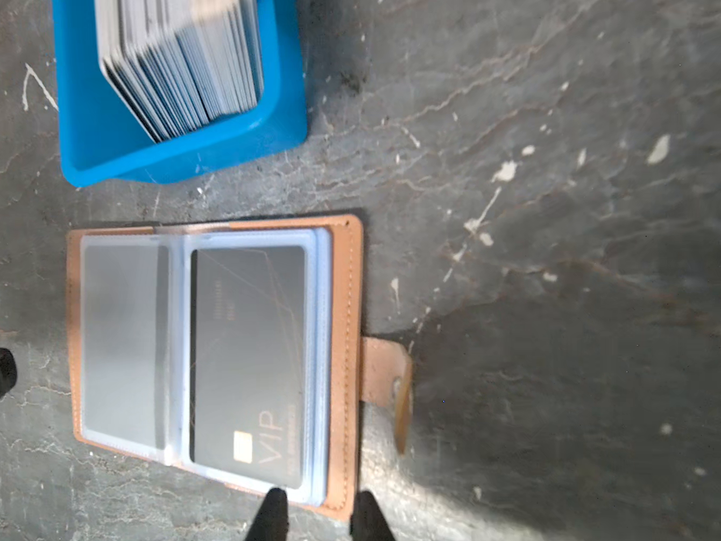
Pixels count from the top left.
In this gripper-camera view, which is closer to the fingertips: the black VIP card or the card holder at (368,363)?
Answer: card holder
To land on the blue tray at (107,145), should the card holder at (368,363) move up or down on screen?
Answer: up
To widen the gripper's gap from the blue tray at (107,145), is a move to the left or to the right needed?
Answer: right
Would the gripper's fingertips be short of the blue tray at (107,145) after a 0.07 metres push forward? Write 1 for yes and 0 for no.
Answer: 1
